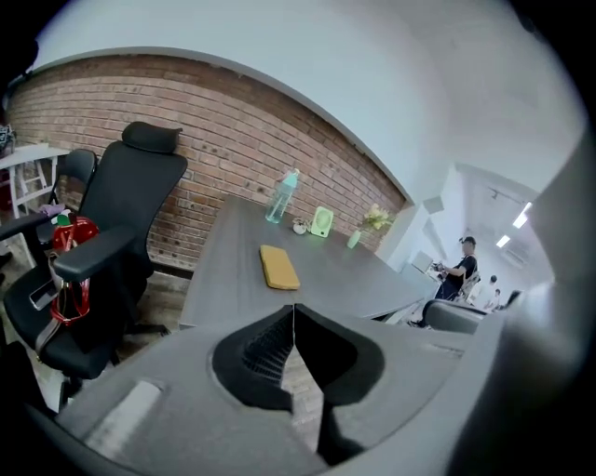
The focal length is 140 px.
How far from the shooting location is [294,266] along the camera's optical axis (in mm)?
411

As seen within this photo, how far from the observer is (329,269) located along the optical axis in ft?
1.63

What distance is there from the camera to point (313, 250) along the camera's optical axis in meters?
0.59

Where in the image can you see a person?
(459,269)

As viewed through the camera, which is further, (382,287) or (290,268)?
(382,287)

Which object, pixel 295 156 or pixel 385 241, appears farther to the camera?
pixel 385 241

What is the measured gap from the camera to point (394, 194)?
4.288 ft

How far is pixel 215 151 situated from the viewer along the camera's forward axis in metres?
0.67

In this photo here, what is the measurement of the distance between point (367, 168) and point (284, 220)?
0.87 meters

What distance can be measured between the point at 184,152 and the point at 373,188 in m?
1.47

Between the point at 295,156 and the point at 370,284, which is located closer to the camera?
the point at 370,284

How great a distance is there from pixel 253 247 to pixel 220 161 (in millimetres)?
646

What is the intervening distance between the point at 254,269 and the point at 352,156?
1.09 m

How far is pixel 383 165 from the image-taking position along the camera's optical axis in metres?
0.96

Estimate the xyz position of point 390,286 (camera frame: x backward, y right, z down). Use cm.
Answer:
(-60.6, 47.3, 25.4)

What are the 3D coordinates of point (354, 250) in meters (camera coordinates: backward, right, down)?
(-0.922, 0.399, 0.098)

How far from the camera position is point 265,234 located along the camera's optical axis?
519mm

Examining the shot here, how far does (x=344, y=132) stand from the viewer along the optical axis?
0.78m

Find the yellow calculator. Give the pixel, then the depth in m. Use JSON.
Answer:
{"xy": [279, 267], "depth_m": 0.341}
